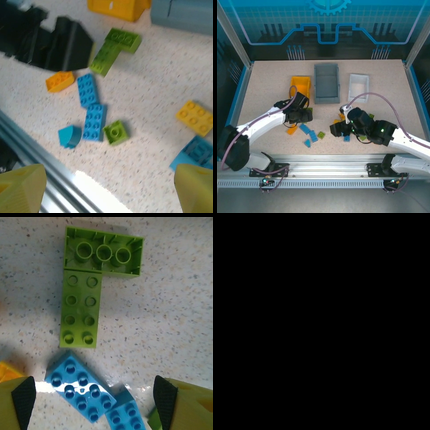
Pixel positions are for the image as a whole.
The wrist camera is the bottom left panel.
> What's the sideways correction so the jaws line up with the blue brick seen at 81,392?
Roughly 12 mm to the left.
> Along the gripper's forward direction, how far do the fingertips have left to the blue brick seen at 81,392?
Estimated 41 mm.
